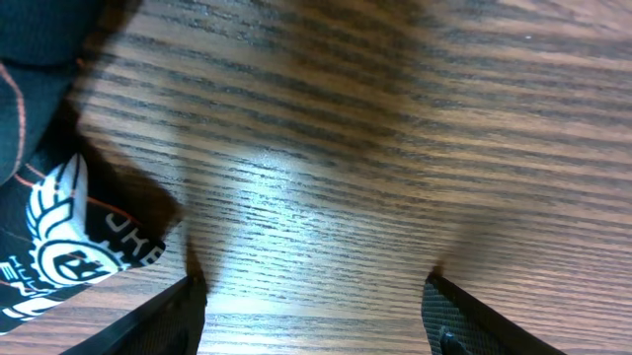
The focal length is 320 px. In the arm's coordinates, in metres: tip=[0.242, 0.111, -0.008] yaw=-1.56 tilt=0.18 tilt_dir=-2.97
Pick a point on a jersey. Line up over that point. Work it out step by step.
Jersey: at (59, 227)
Where the gripper would land: (312, 287)
Gap right in the picture ~ -0.052 m
Gap up in the picture ~ 0.037 m
Picture right, in the arm's axes = (cos(yaw), sin(yaw)) = (cos(-1.56), sin(-1.56)) = (0.011, -1.000)
Picture up, in the arm's axes = (-sin(yaw), cos(yaw)) = (1.000, 0.011)
Move = gap right * picture right + gap up * picture up = -0.052 * (0.011, -1.000) + 0.037 * (1.000, 0.011) = (0.036, 0.052) m
Goal = tip + move = (0.242, 0.111) + (0.036, 0.052) = (0.278, 0.163) m
Distance to move = sqrt(0.036**2 + 0.052**2) = 0.063 m
Lined up already (within 0.02 m)? 0.063 >= 0.02, so no
